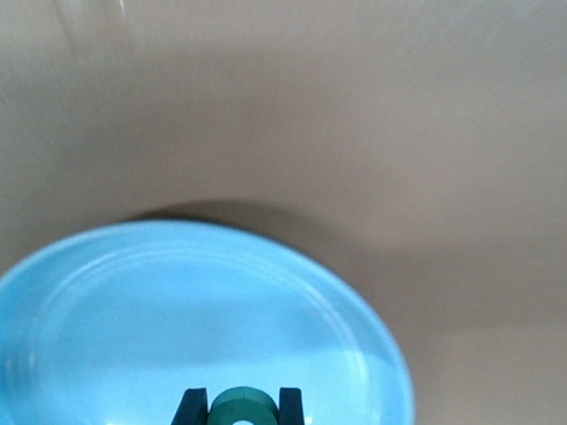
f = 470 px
The estimated depth of the surface at column 53, row 375 from the camera is 21.0 cm.
The distance of the surface at column 181, row 375 from the surface at column 65, row 35 is about 15.0 cm.
The camera is separated from the surface at column 541, row 131 by 17.9 cm.
The distance of the surface at column 53, row 375 from the surface at column 541, row 131 is about 23.4 cm.
The distance separating the surface at column 5, row 66 and the surface at column 526, row 127 is roughly 19.4 cm.
